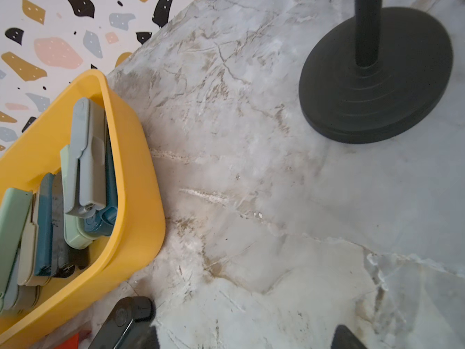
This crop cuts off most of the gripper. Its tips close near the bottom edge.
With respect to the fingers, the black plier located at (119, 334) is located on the left.
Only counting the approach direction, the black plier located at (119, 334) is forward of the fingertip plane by 8.0 centimetres.
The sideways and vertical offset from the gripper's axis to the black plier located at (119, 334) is 11.8 centimetres to the left and 10.7 centimetres down.
